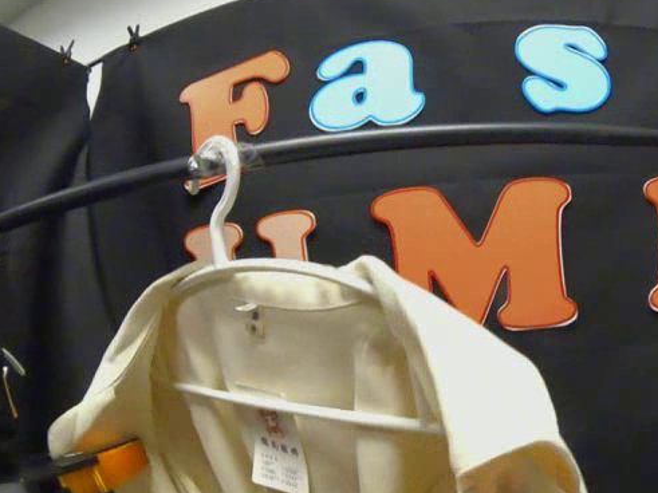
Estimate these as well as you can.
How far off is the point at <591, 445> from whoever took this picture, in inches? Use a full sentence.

Seen from the camera, the point at <591, 445> lies at a depth of 27.5 in.

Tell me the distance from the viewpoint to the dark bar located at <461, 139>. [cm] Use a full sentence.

The dark bar located at <461, 139> is at a depth of 28.7 cm.

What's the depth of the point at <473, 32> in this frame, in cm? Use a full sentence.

The estimated depth of the point at <473, 32> from the camera is 80.8 cm.

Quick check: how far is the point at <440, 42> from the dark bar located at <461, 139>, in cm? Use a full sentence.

A straight line from the point at <440, 42> to the dark bar located at <461, 139> would be 70.0 cm long.

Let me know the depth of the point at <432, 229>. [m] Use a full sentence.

The point at <432, 229> has a depth from the camera of 0.804 m.

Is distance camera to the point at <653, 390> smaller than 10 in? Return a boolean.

false

